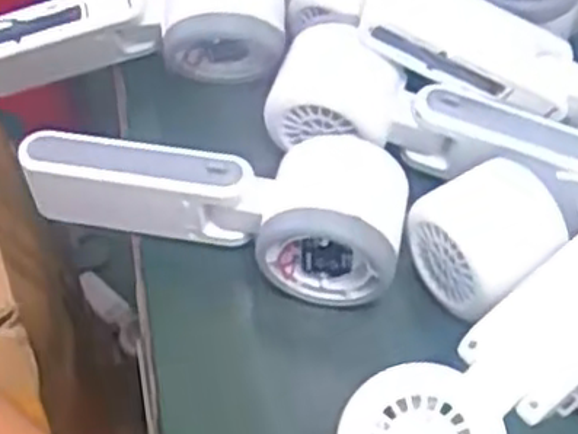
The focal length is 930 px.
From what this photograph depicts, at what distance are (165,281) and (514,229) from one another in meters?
0.161

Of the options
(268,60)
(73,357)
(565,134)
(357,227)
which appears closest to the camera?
(357,227)

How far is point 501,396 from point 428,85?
0.520 feet

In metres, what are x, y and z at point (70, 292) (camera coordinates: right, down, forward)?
(-0.191, 0.065, 0.808)

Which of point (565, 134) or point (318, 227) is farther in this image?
point (565, 134)

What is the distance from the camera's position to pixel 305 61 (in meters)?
0.437

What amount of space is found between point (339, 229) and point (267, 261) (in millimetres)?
39

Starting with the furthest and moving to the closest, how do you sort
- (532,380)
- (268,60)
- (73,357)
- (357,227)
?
1. (73,357)
2. (268,60)
3. (357,227)
4. (532,380)

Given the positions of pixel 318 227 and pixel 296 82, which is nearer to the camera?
pixel 318 227

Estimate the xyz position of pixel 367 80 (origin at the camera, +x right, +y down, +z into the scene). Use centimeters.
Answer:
(3.6, -6.2, 43.1)

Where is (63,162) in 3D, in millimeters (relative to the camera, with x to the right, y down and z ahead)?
(-98, -24, 403)

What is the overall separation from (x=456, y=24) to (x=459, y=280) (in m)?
0.115

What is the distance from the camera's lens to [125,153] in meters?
0.407

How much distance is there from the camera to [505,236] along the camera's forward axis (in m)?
0.388

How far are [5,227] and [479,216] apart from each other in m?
0.422

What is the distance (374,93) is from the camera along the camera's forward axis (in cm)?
43.4

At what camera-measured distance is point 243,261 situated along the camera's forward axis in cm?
41.8

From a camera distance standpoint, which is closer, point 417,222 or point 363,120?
point 417,222

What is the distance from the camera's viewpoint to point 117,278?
1.241 meters

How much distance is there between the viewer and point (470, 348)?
343 millimetres

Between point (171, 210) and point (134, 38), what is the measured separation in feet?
0.368

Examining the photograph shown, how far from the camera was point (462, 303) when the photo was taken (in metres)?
0.394

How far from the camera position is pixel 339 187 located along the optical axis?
412mm
